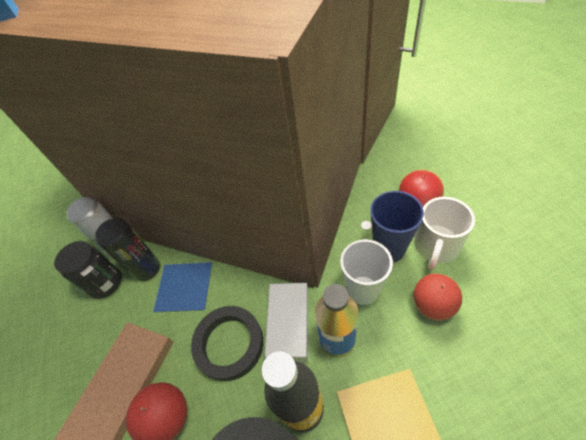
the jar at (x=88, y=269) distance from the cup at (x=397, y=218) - 51.7 centimetres
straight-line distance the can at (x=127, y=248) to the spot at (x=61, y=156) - 16.7 centimetres
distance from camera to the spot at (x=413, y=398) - 48.8 centimetres
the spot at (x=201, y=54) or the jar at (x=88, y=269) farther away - the jar at (x=88, y=269)
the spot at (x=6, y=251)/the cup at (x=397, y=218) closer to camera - the cup at (x=397, y=218)
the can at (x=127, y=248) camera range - 57.2 centimetres
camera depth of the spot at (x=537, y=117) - 78.1 centimetres
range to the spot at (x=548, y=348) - 51.2 centimetres
